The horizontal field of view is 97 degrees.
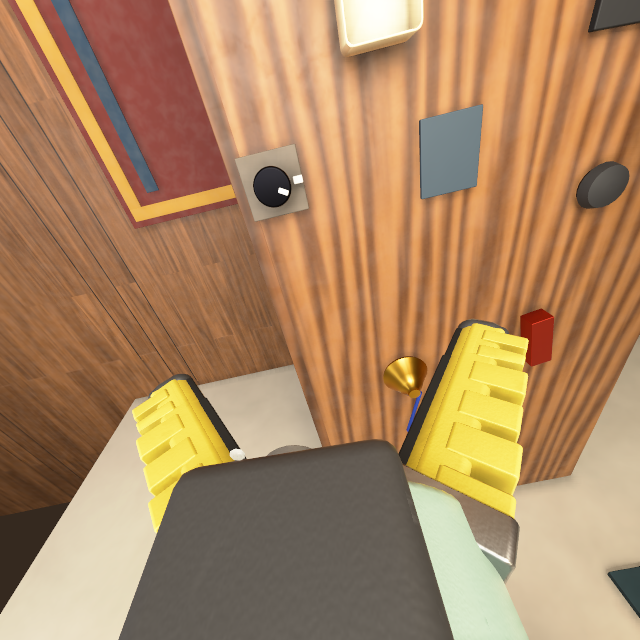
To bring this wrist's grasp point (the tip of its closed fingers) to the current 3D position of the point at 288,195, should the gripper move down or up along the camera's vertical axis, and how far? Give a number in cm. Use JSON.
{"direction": "up", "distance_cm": 22.2}

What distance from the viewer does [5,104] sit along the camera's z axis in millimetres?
1159

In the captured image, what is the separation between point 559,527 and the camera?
0.97m

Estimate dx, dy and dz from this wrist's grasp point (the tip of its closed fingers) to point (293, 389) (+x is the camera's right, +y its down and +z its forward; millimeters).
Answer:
(-172, 420, 1667)

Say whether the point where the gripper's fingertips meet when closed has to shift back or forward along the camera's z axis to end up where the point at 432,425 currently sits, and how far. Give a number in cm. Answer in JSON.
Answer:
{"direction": "back", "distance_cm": 4.9}

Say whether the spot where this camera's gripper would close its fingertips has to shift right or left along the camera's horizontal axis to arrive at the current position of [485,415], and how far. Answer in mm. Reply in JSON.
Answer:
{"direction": "right", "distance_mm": 43}

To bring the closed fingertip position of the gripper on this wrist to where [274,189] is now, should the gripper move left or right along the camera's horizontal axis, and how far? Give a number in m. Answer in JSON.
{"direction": "left", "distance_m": 0.074}

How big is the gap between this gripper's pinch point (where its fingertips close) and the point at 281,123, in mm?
454

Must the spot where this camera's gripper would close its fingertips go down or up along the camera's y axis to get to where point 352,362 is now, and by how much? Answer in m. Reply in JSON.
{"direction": "down", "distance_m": 0.082}

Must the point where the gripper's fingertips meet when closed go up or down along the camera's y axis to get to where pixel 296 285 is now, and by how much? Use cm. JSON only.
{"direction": "up", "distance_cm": 9.5}

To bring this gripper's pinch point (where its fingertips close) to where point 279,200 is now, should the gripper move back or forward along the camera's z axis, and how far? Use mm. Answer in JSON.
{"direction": "forward", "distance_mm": 323}

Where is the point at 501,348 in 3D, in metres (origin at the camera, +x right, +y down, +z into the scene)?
(0.064, 0.010, 0.099)

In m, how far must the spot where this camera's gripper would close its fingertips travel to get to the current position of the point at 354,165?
0.45

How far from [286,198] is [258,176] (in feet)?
0.17

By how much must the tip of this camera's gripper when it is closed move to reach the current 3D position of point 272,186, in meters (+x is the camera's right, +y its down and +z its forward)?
(-0.077, -0.232, 0.311)

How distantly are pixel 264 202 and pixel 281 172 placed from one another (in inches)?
2.05

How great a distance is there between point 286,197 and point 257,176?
0.171ft

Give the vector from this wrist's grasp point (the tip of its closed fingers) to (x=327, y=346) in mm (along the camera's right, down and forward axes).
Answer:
(16, 39, 541)

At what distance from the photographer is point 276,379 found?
6.260ft

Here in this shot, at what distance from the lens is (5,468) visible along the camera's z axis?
2.33 metres
